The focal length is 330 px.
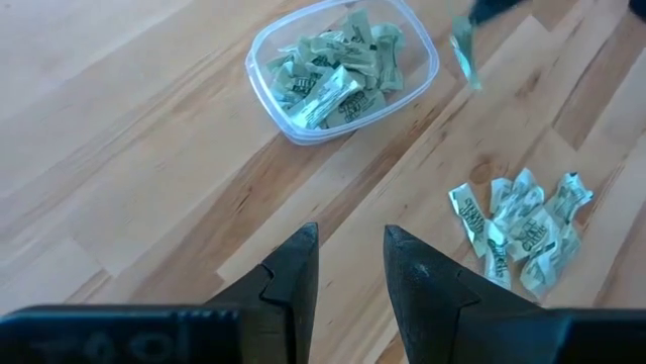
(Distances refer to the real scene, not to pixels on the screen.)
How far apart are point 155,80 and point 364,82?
0.537ft

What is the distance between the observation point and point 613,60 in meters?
0.38

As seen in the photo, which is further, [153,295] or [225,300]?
[153,295]

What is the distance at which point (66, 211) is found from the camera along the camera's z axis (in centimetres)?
22.0

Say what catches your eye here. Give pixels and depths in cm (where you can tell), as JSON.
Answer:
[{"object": "small blurred green strip", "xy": [464, 53]}, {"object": "bowl", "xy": [419, 46], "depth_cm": 32.0}]

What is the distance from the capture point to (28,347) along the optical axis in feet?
0.12

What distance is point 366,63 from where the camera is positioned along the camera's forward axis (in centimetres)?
25.9

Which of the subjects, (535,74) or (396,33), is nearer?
(396,33)

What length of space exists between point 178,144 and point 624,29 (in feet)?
1.72

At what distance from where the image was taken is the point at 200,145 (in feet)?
0.82

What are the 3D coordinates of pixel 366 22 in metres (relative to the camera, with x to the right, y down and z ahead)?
(0.033, -0.130, 0.261)

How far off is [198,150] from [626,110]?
0.46 metres

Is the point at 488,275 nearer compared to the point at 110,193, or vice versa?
the point at 110,193

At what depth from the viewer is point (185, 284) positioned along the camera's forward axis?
8.91 inches

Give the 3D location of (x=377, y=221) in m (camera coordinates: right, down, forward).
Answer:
(0.042, 0.030, 0.268)

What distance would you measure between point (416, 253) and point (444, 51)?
300mm

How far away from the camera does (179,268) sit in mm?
227

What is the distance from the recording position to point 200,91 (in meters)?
0.26
